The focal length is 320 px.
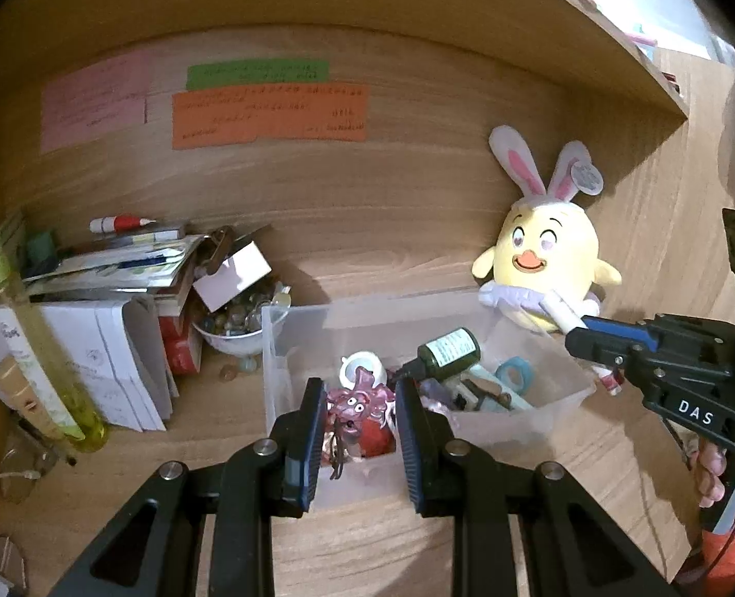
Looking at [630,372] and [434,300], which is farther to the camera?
[434,300]

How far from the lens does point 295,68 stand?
0.840 feet

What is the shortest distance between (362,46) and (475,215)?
274 mm

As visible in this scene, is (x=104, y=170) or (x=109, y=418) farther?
(x=104, y=170)

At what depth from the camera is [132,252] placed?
0.682 ft

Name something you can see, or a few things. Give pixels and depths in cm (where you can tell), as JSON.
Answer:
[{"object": "pink toy", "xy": [358, 405], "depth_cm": 23.3}, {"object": "clear box", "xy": [538, 418]}]

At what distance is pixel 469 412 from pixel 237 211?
0.304 m

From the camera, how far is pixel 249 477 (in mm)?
63

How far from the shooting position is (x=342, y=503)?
0.195m

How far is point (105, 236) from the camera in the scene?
24.9 cm

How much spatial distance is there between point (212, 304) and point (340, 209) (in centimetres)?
17.9

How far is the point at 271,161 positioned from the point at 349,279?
0.178 m

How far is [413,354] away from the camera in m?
0.349

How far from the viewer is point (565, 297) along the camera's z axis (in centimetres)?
33.1

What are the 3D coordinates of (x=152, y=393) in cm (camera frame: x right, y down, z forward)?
(-17.8, 7.7, 20.9)

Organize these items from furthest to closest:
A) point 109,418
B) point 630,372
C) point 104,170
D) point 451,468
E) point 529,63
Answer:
point 529,63, point 104,170, point 109,418, point 630,372, point 451,468

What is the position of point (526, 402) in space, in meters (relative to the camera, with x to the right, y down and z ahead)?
(0.156, 0.101, 0.270)

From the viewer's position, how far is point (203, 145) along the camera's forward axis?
0.266 meters
